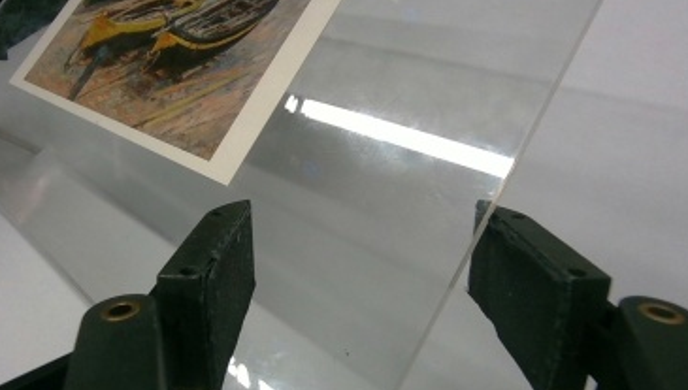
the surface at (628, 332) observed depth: 6.3 cm
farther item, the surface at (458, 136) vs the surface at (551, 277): the surface at (458, 136)
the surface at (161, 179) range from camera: 24.2 cm
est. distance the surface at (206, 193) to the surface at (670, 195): 21.7 cm
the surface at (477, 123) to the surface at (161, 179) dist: 18.4 cm
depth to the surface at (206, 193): 22.7 cm
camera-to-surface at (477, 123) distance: 21.7 cm
